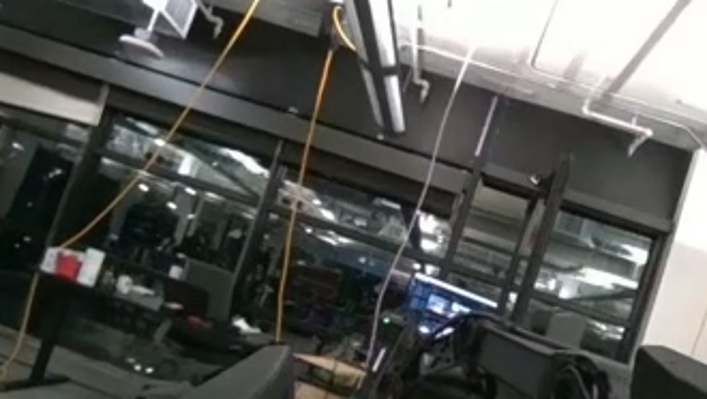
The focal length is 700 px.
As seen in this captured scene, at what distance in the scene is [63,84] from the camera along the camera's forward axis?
4.52m

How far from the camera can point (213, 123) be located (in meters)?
4.26

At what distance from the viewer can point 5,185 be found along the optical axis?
176.15 inches

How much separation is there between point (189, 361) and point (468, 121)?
2.12 meters

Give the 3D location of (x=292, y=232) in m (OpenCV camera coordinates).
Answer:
(-0.334, 0.192, 3.929)

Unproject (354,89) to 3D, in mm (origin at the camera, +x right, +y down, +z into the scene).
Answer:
(15, -622, 4052)

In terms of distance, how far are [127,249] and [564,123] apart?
261.2 centimetres

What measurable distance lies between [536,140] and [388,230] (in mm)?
935

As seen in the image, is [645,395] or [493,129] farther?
[493,129]

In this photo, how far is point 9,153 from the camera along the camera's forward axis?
177.72 inches

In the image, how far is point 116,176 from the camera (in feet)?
14.20

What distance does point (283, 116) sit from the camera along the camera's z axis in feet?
13.58

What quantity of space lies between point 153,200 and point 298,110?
1025 millimetres

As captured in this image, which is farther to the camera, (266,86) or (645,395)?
(266,86)

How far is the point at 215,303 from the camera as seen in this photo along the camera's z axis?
3857 mm

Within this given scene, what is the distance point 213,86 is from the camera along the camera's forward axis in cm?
428.2

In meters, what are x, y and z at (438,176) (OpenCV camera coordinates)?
(0.466, -0.117, 3.789)

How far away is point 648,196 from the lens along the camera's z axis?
354.4 cm

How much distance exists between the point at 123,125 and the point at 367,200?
161.7cm

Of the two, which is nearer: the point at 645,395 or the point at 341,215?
the point at 645,395

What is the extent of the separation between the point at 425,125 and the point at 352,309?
1097 mm
